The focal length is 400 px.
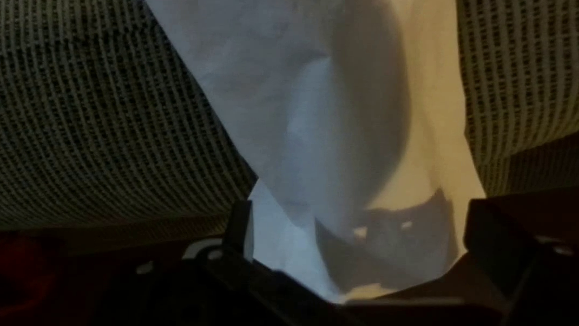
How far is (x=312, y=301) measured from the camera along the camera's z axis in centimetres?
8.8

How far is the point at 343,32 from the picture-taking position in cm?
14.0

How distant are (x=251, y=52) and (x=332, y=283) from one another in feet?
0.338

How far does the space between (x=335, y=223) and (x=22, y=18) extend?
17.9 centimetres

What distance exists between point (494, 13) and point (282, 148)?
4.10 inches

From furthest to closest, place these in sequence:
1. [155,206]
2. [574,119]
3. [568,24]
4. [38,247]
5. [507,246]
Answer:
[38,247] > [155,206] > [574,119] > [568,24] > [507,246]

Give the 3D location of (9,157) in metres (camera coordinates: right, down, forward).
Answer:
(-0.149, -0.003, 0.211)

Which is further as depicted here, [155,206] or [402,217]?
[155,206]

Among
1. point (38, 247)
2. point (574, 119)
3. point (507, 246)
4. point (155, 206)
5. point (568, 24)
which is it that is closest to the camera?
point (507, 246)

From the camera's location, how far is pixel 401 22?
143mm

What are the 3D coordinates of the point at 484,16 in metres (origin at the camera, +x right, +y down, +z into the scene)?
(0.082, -0.061, 0.167)

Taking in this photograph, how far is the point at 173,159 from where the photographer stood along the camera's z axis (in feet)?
0.681

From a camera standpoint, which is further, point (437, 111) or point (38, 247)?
point (38, 247)

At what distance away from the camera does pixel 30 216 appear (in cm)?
24.0

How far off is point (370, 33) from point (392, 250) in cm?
9.1

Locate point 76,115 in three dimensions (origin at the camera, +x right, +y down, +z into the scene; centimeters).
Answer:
(-10.7, -2.4, 19.9)

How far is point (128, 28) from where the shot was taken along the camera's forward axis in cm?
18.6

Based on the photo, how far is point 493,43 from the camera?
17.1 centimetres

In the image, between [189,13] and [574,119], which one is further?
[574,119]

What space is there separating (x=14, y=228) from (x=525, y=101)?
307 millimetres

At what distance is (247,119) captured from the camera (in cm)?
16.6

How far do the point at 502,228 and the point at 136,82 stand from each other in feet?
0.552

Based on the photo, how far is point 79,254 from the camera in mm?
416
